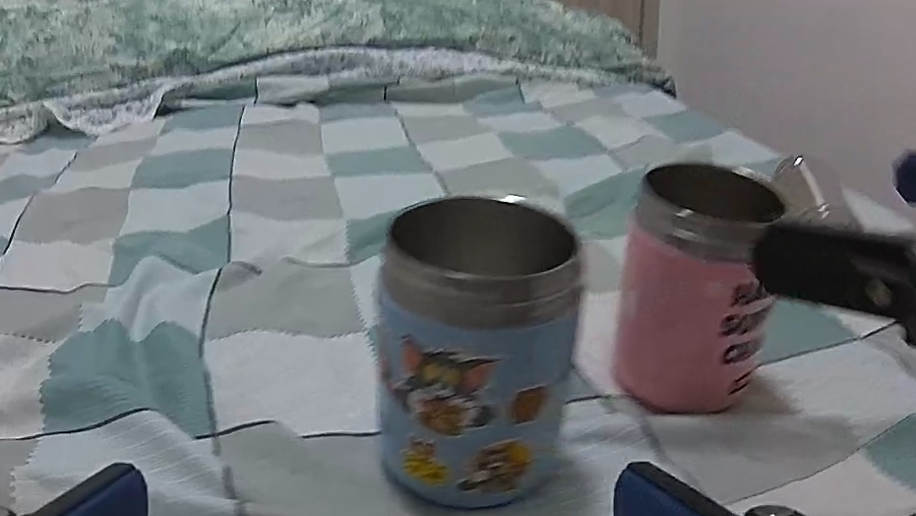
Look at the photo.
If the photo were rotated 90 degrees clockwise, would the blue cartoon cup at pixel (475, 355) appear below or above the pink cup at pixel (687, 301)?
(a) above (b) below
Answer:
a
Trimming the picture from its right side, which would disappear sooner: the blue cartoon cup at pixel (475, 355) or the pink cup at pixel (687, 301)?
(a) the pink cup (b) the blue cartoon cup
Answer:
a
